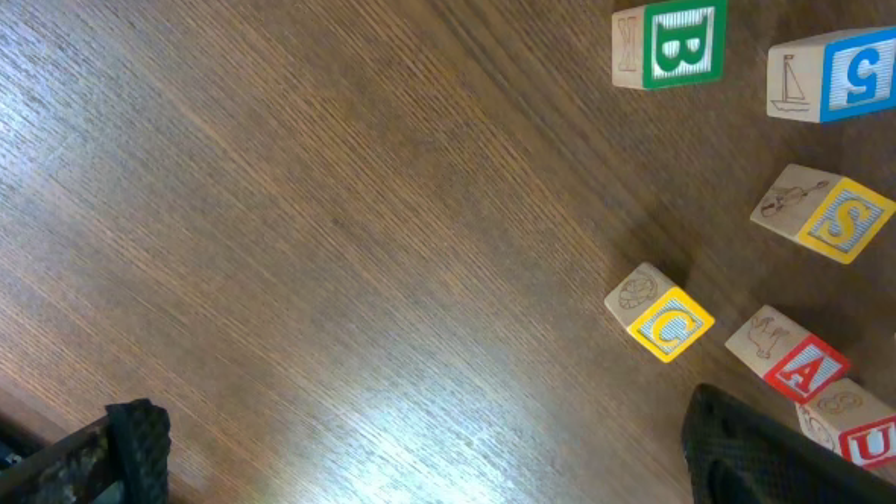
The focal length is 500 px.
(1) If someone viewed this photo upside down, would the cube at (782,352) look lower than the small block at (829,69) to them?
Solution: no
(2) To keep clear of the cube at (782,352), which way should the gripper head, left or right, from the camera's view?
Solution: left
